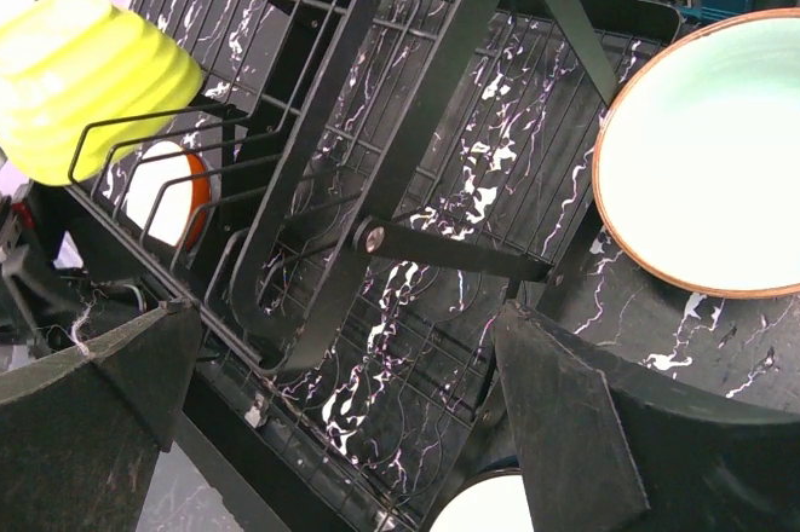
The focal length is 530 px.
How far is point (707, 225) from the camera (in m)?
0.223
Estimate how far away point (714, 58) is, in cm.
22.5
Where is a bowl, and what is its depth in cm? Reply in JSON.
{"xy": [738, 166], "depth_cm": 22.0}
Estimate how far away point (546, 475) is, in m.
0.106
